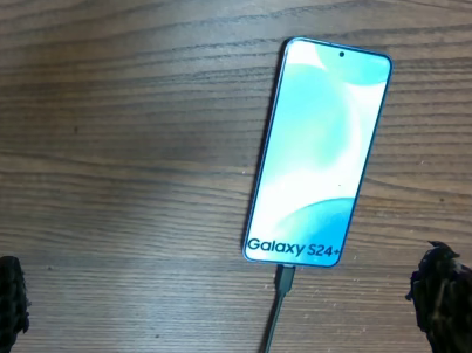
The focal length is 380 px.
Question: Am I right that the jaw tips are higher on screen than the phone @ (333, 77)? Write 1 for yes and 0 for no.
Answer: 0

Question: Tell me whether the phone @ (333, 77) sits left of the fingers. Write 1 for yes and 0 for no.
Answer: 0

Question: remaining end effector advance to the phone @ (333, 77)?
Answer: 6.7 inches

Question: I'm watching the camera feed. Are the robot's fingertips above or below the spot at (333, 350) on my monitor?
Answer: above

